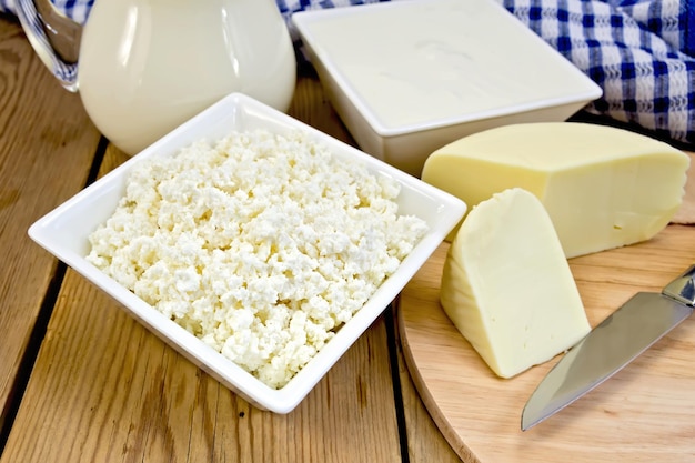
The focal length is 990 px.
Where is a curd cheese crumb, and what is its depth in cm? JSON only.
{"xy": [257, 243], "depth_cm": 39.7}
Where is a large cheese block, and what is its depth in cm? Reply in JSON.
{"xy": [571, 178], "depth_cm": 44.4}
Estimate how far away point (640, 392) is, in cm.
40.7
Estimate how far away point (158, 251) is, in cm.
39.8
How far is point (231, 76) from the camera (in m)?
0.473
